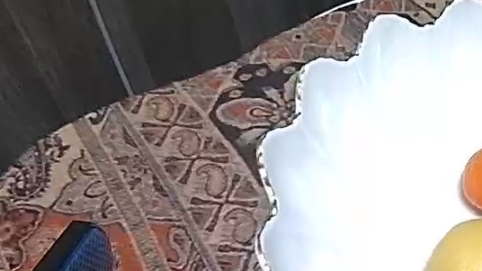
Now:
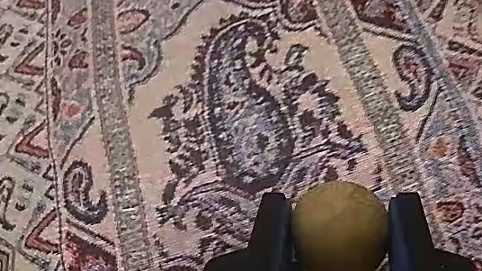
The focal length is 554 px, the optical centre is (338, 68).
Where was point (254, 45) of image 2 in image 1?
out of view
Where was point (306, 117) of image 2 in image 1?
out of view
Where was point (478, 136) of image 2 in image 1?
out of view
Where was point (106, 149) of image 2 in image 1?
out of view
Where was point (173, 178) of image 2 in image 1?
out of view
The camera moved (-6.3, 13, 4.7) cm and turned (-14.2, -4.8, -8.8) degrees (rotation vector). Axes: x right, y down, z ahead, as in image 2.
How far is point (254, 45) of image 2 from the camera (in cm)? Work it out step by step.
Match in image 1: out of view, so can't triangulate
Estimated depth ≈ 23.4 cm
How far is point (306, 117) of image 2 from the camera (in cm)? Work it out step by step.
Match in image 1: out of view, so can't triangulate
Estimated depth ≈ 21.8 cm
